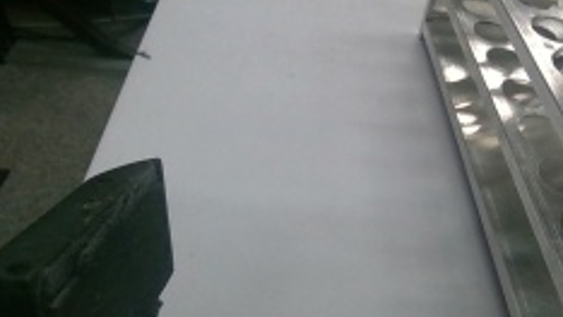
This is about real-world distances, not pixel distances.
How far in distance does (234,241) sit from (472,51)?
130mm

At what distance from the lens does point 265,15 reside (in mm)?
317

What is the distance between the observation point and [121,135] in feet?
0.78

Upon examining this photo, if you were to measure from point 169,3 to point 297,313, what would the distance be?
214 millimetres

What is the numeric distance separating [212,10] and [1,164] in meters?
0.94

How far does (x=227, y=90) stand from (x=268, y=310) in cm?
12.3

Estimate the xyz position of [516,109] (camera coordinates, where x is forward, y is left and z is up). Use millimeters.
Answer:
(190, -89, 19)

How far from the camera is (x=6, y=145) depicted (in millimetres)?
1142

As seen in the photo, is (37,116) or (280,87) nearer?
(280,87)

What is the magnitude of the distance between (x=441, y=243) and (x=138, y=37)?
4.204ft

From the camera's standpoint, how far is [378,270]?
0.19m

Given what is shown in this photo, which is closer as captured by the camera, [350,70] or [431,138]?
[431,138]

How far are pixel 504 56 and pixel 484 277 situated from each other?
0.09m

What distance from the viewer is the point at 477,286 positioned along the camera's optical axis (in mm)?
189

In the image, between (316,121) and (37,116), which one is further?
(37,116)

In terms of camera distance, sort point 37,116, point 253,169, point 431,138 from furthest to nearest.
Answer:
point 37,116 > point 431,138 > point 253,169

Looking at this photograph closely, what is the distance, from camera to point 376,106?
262mm

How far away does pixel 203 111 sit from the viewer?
25.3cm

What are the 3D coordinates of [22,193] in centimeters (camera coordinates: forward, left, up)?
(105.4, 48.7, -6.8)

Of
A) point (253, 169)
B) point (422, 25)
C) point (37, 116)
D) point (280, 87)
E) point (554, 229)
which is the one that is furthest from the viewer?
point (37, 116)

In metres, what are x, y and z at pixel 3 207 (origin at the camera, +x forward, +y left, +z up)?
(1.028, 0.509, -0.093)

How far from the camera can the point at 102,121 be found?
120.4cm

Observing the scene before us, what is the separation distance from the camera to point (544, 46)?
175 mm
